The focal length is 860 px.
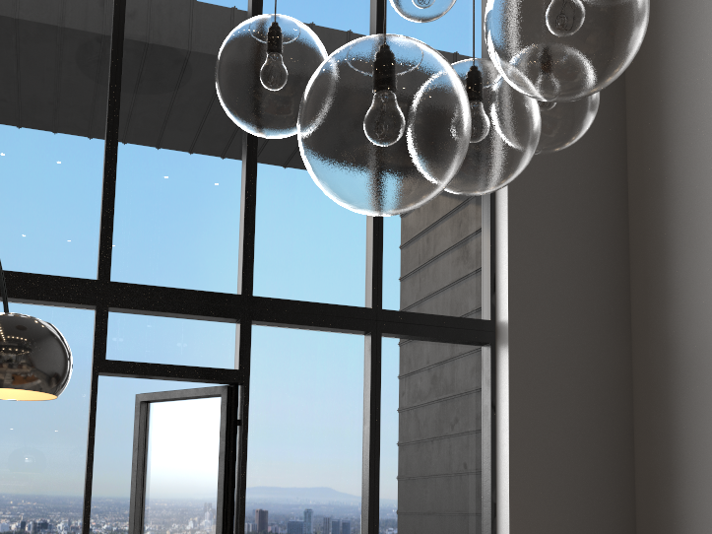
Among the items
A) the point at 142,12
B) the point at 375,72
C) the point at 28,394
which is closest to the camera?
the point at 375,72

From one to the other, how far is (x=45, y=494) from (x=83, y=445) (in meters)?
0.34

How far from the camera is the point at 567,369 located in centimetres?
577

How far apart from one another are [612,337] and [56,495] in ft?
12.3

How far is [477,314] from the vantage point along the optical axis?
5946mm

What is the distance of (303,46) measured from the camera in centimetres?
176

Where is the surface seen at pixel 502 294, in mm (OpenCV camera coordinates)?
(971, 188, 5819)

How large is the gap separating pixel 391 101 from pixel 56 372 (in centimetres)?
146

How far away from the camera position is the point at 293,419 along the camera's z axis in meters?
5.29

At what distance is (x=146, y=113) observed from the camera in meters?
5.48

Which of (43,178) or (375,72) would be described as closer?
(375,72)

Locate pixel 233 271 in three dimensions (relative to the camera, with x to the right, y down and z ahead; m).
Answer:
(-0.76, 0.03, 5.41)

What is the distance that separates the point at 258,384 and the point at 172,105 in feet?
5.99

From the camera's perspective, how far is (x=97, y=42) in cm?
549

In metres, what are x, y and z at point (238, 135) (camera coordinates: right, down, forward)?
(-0.75, -0.83, 5.66)

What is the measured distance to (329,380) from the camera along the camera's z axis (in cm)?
544

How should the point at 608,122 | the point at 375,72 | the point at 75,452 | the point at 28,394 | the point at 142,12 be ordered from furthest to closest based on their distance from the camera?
the point at 608,122
the point at 142,12
the point at 75,452
the point at 28,394
the point at 375,72

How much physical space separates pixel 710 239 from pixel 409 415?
2.13 meters

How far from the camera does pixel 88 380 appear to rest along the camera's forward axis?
4.92m

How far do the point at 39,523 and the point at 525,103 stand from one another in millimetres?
4056

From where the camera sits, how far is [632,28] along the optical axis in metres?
1.31

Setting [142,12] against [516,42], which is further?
[142,12]

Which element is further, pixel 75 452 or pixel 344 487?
pixel 344 487
